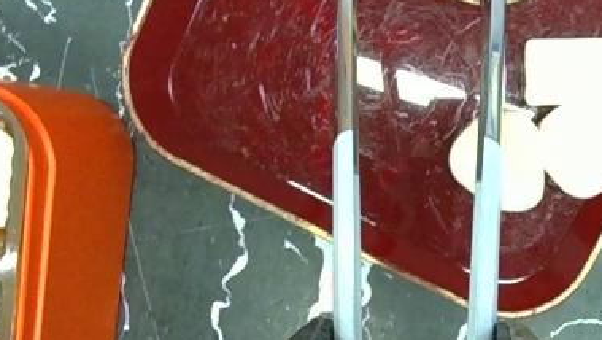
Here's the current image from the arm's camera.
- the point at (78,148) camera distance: 9.1 in.
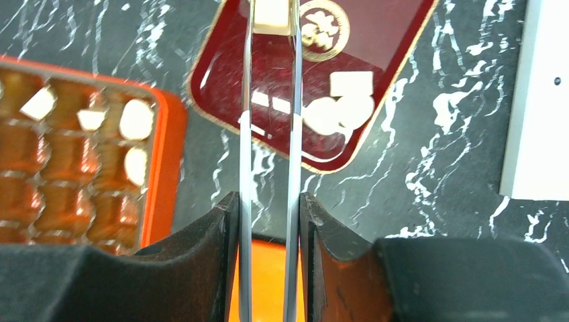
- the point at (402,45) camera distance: 10.6 in.
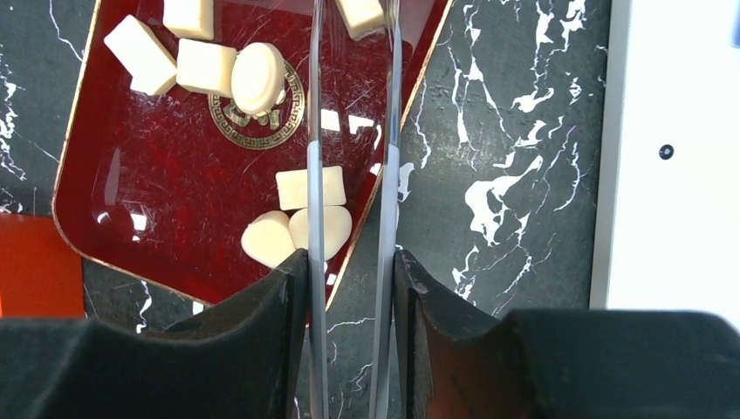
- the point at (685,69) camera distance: 7.4 in.
